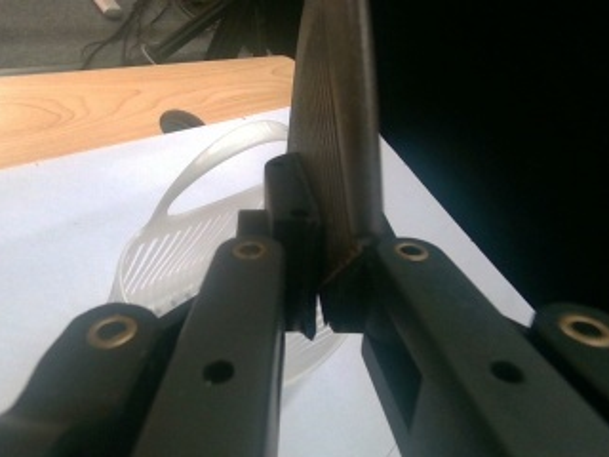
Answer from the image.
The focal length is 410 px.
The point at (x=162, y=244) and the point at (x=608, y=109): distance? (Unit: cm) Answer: 69.5 centimetres.
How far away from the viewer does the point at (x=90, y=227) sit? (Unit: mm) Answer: 260 millimetres.
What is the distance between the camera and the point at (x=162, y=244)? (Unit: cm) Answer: 20.0 centimetres.
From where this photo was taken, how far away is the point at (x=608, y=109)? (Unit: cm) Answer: 63.0 centimetres.
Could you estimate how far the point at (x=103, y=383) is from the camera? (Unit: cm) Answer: 5.2 centimetres.
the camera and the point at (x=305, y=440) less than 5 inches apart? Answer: No.
